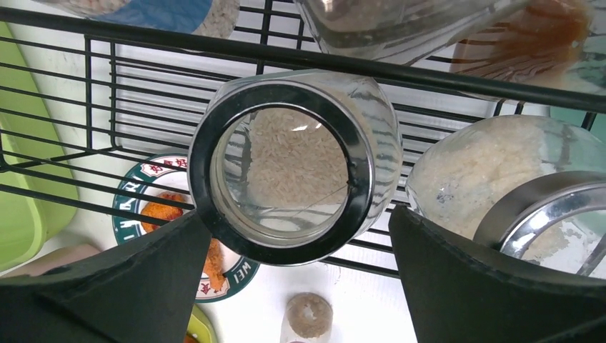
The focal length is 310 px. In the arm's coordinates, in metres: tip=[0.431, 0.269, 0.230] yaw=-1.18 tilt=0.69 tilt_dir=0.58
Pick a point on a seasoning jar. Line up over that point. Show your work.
Seasoning jar: at (293, 171)
Where the gripper would land: (300, 211)
Offset right in the picture ≈ 0.001 m
Offset up in the picture ≈ 0.024 m
Picture right, in the arm's axes = (cos(yaw), sin(yaw)) = (cos(-1.18), sin(-1.18)) = (0.381, -0.925)
Picture up, in the arm's axes = (-sin(yaw), cos(yaw)) = (0.925, 0.381)
Move = offset right · picture right + offset up · picture up = 0.001 · (0.381, -0.925) + 0.024 · (0.925, 0.381) = (0.023, 0.008) m
Goal = tip + move = (0.431, 0.269) + (0.023, 0.008) = (0.454, 0.277) m
Length of the move = √(0.023² + 0.008²) = 0.024 m
Already lined up (within 0.02 m)? 0.024 ≥ 0.02, so no
